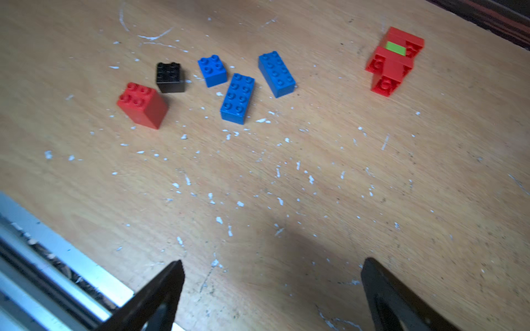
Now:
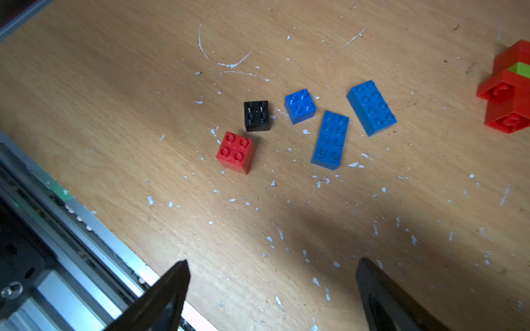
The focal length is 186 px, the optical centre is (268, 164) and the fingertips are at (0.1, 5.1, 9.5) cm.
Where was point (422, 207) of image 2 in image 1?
[319, 152]
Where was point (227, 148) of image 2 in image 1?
[128, 96]
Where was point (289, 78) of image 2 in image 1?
[207, 51]
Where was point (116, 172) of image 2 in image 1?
[11, 130]
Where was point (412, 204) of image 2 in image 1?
[310, 150]
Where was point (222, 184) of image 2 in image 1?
[131, 138]
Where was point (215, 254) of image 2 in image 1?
[116, 202]
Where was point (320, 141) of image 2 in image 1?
[226, 97]
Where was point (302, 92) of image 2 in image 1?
[212, 57]
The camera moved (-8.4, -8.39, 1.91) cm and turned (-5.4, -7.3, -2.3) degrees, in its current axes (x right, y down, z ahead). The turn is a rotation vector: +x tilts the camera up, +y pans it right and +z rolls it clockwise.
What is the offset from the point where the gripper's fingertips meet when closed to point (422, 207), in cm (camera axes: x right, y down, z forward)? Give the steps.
In image 1: (319, 152)
Lens distortion: small
Without the rotation = (319, 152) rotated by (5.4, 7.3, 2.3) degrees = (347, 136)
Parallax in x = 347 - 422 = -75 px
Pixels from centre = 347 - 268 = 79 px
Depth = (focal length · move right - pixels from centre · move ahead) / parallax = (186 · (-8.4) - 79 · 1.91) / (-75) = (-1562.4 - 150.89) / (-75) = -1713.29 / (-75) = 22.8 cm
Right of the camera ≈ 18.9 cm
Down from the camera ≈ 4.9 cm
Offset = (right, down, depth) - fingertips = (18.9, 4.9, 22.8) - (0.1, 5.1, 9.5) = (18.8, -0.2, 13.3) cm
Between the fingers? no
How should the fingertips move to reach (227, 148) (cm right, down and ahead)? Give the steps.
In image 1: (128, 96)
Lens distortion: small
Without the rotation = (128, 96) rotated by (5.4, 7.3, 2.3) degrees = (160, 77)
Parallax in y = 77 - 148 = -71 px
Pixels from centre = 77 - 164 = -87 px
Depth = (focal length · move down - pixels from centre · move ahead) / parallax = (186 · (-8.39) - (-87) · 1.91) / (-71) = (-1560.54 - (-166.17)) / (-71) = -1394.37 / (-71) = 19.6 cm
Right of the camera ≈ -4.3 cm
Down from the camera ≈ -1.5 cm
Offset = (right, down, depth) - fingertips = (-4.3, -1.5, 19.6) - (0.1, 5.1, 9.5) = (-4.4, -6.6, 10.1) cm
Between the fingers? no
